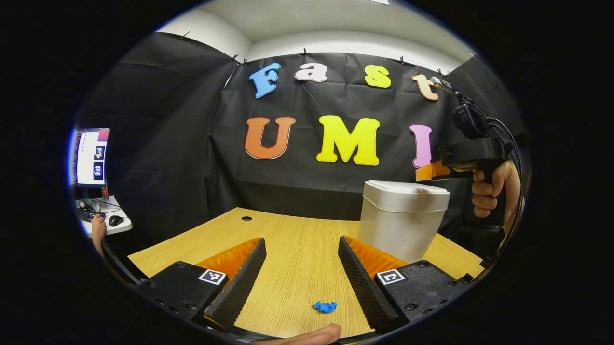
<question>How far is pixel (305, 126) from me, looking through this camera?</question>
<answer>about 79.9 cm</answer>
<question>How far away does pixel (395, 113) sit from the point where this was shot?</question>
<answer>about 74.6 cm</answer>
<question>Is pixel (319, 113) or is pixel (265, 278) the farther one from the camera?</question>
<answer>pixel (319, 113)</answer>
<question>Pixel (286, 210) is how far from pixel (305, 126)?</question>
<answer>about 51.4 cm</answer>
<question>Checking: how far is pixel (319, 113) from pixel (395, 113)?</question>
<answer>about 45.6 cm</answer>
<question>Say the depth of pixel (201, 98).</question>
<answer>about 70.1 cm</answer>
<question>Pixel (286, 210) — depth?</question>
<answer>about 77.0 cm</answer>
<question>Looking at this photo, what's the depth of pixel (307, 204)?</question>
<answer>about 75.6 cm</answer>
